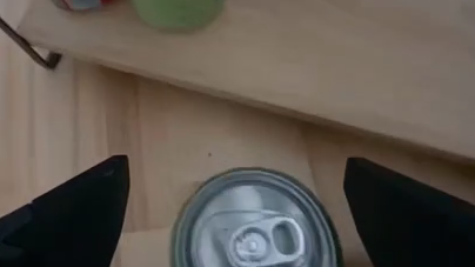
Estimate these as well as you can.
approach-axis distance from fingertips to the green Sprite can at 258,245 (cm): 0.8
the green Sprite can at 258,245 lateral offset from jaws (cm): right by 0.7
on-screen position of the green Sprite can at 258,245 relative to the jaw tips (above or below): below
